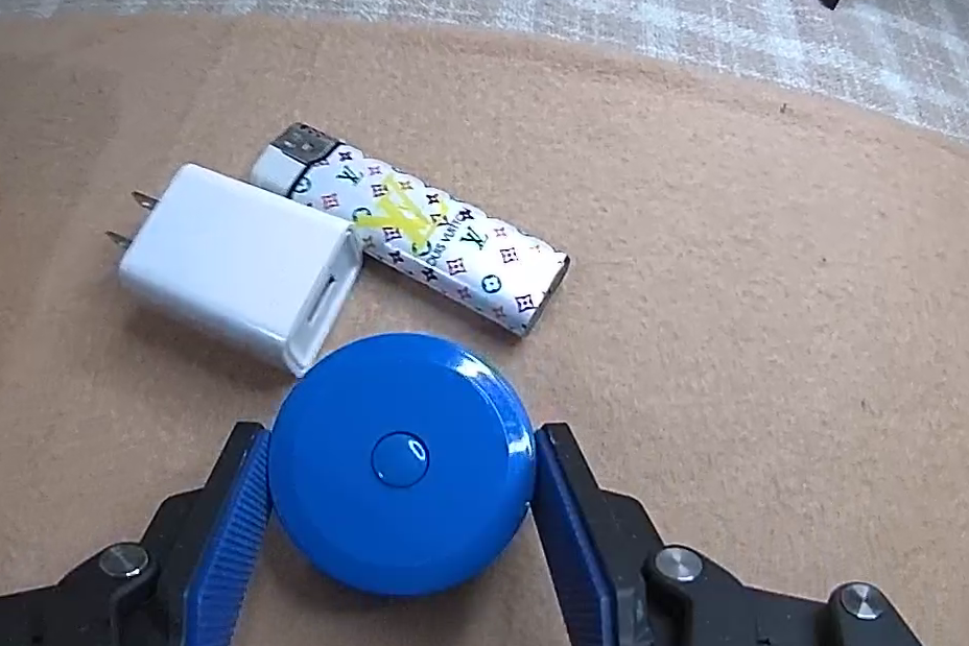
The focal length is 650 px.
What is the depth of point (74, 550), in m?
0.13
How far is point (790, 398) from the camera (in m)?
0.14
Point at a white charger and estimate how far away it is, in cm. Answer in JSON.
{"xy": [230, 257], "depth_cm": 13.9}
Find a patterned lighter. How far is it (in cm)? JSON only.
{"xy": [445, 242], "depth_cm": 15.0}
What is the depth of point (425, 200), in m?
0.16
